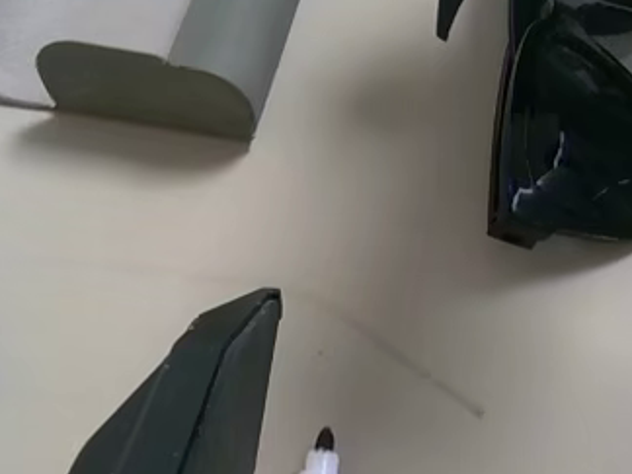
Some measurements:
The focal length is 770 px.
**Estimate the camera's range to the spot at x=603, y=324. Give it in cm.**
About 18.8cm.

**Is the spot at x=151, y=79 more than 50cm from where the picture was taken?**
No

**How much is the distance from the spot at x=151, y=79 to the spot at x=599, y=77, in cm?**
It's about 12.2cm.

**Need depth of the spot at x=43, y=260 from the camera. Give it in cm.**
About 20.6cm.

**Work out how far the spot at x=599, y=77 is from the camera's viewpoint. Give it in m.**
0.210m.

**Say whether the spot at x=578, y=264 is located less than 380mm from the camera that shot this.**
Yes

